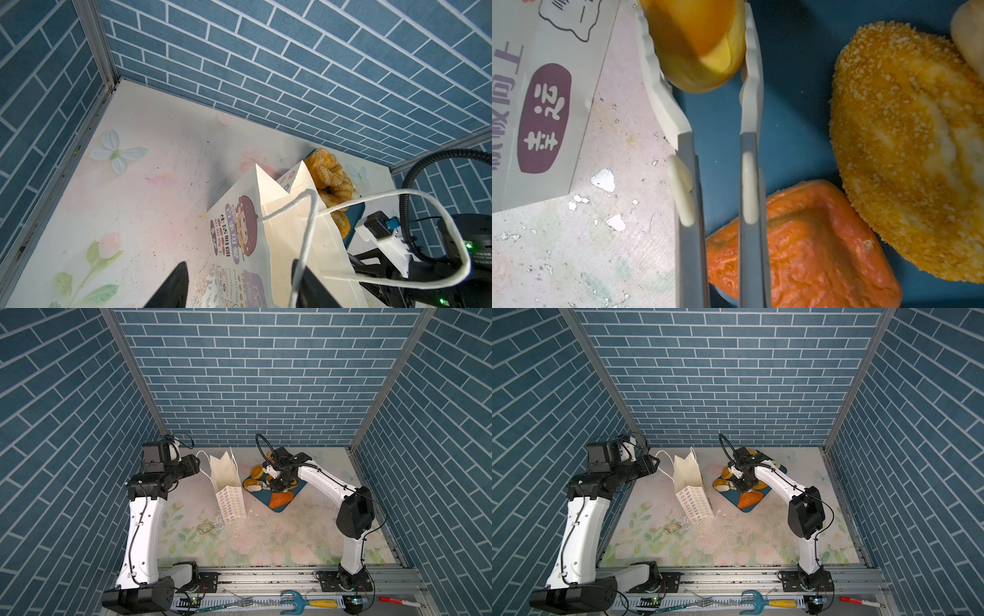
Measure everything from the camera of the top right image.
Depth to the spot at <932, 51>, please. 6.1 inches.
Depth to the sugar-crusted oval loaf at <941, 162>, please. 5.4 inches.
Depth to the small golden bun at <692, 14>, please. 5.1 inches.
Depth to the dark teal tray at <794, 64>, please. 7.9 inches.
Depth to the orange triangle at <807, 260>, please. 6.1 inches.
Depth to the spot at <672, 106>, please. 4.4 inches.
